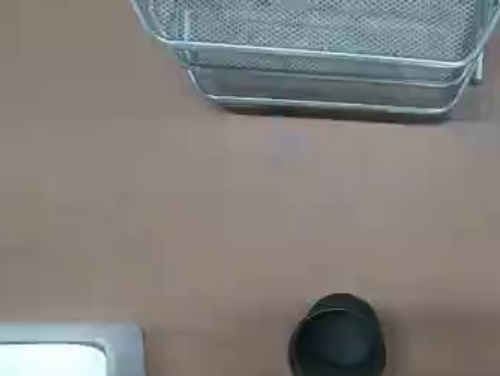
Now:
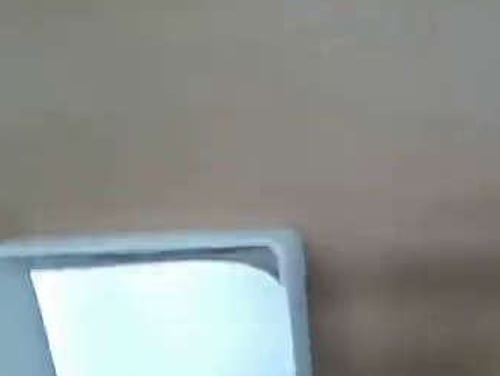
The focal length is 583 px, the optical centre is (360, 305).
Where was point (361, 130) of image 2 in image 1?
[180, 263]
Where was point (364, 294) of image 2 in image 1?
[184, 372]
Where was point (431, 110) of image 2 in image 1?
[226, 252]
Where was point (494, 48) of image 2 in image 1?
[265, 216]
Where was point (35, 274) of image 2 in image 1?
out of view
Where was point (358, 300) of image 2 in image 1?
out of view
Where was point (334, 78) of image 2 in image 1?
[161, 229]
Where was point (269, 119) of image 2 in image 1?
[118, 253]
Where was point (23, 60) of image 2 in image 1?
out of view
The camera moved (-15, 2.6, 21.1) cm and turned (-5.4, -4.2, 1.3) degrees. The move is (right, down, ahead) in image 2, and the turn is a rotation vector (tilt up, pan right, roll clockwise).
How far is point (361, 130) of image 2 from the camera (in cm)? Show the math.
Same point in image 1: (180, 263)
Lens distortion: small
With the camera's turn undone = (180, 263) rotated by (5.4, 4.2, -1.3) degrees = (223, 212)
Parallax in x = 223 - 361 = -138 px
Pixels from centre = 223 - 360 = -137 px
Depth = (focal length * move right - pixels from centre * move ahead) / parallax = (583 * (-15) - (-137) * 21.1) / (-138) = (-8745 - (-2890.7)) / (-138) = -5854.3 / (-138) = 42.4 cm
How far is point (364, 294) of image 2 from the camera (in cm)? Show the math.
Same point in image 1: (184, 372)
Lens distortion: small
With the camera's turn undone = (184, 372) rotated by (5.4, 4.2, -1.3) degrees = (232, 319)
Parallax in x = 232 - 364 = -132 px
Pixels from centre = 232 - 360 = -128 px
Depth = (focal length * move right - pixels from centre * move ahead) / parallax = (583 * (-15) - (-128) * 21.1) / (-132) = (-8745 - (-2700.8)) / (-132) = -6044.2 / (-132) = 45.8 cm
